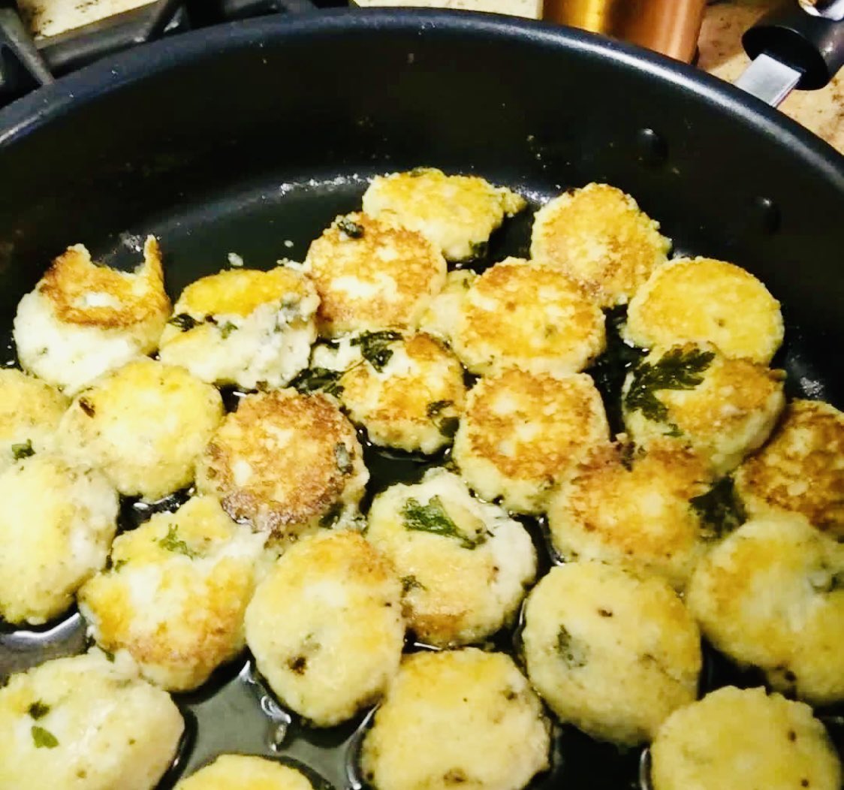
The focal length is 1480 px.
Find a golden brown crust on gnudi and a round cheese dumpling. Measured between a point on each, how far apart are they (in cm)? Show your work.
Golden brown crust on gnudi: pixel (283, 461), depth ≈ 38.9 cm
Round cheese dumpling: pixel (327, 626), depth ≈ 35.8 cm
Offset in the image plane ≈ 4.1 cm
Depth offset = 38.9 − 35.8 = 3.1 cm
Straight-line distance = √(offset in the image plane² + depth offset²) = √(4.1² + 3.1²) = 5.1 cm
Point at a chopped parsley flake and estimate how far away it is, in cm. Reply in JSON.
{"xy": [666, 379], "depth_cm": 39.7}
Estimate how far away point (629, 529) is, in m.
0.375
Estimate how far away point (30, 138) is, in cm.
40.2
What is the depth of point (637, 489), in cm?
38.0
